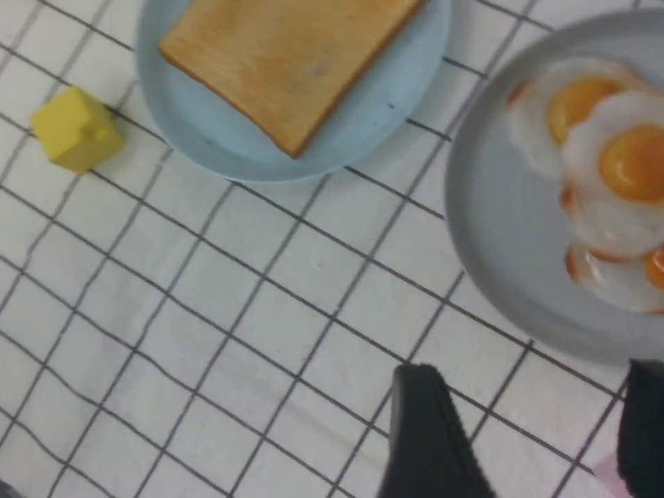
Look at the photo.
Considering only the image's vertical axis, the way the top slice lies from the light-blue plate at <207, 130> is up.
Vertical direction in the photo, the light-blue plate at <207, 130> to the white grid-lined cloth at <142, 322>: down.
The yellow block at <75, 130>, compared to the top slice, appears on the left side in the image.
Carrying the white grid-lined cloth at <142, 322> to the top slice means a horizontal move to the right in the frame.
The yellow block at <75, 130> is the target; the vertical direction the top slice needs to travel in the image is down.
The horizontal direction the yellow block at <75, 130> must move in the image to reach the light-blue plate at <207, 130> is right.
